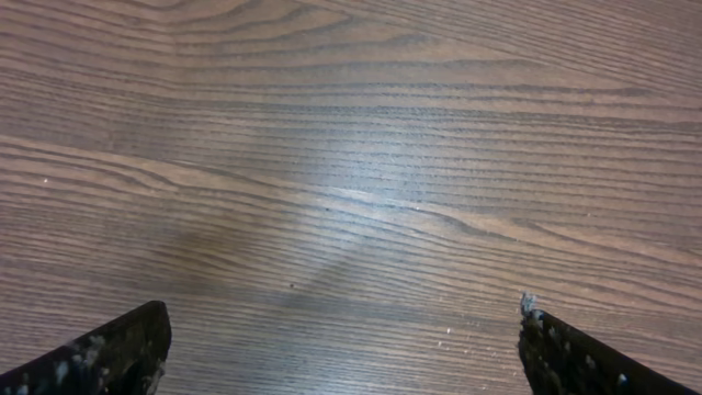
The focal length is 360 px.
**Question:** What's the depth to the spot at 392,32?
**Answer:** 25.2 cm

**Question:** More than 56 cm between the camera and the spot at 490,247?
**Answer:** no

**Question:** how far apart the spot at 181,280 and the spot at 517,325
**Answer:** 23.2 cm

**Question:** Figure out whether the spot at 517,325 or the spot at 75,180 is nearer the camera.
**Answer:** the spot at 75,180

**Question:** At what distance from the camera does the spot at 181,280 appear?
**Answer:** 22.3 cm

**Question:** Could you estimate how far the spot at 172,306 is from the camera?
**Answer:** 22.1 cm

**Question:** depth from camera for the spot at 101,307
**Answer:** 21.5 cm

**Question:** Not the pixel distance, the real one: how far is the spot at 392,32 from the spot at 172,306?
**Answer:** 23.5 cm

